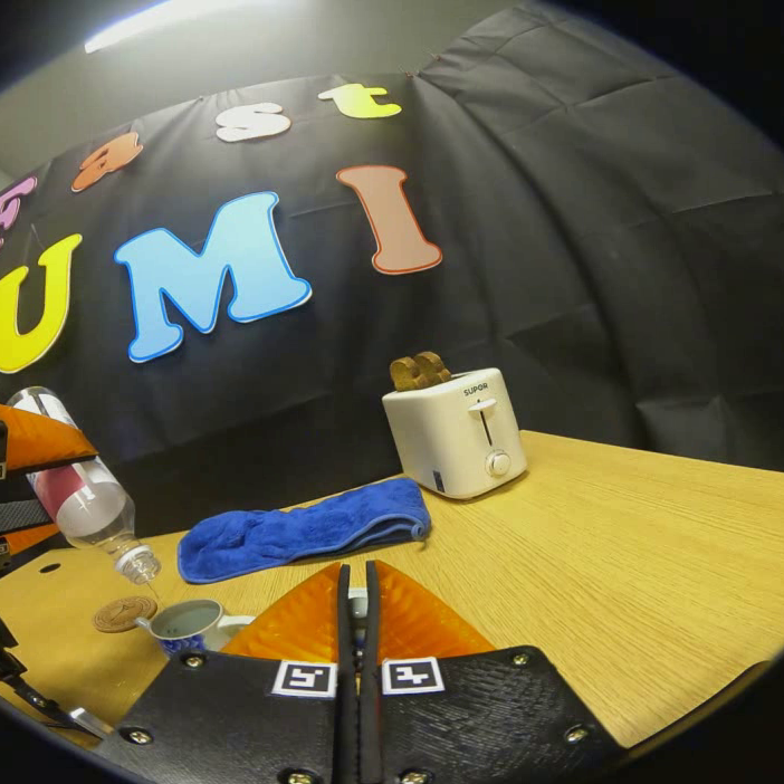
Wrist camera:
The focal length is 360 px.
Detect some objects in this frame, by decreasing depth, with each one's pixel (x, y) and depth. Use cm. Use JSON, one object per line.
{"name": "brown letter I", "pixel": [402, 247], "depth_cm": 69.5}
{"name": "blue letter M", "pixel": [242, 241], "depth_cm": 64.6}
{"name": "blue towel", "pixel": [227, 545], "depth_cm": 43.6}
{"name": "white toaster", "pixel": [458, 438], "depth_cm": 42.0}
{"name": "round wooden coaster", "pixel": [120, 615], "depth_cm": 28.1}
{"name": "white mug", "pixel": [203, 624], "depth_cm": 19.1}

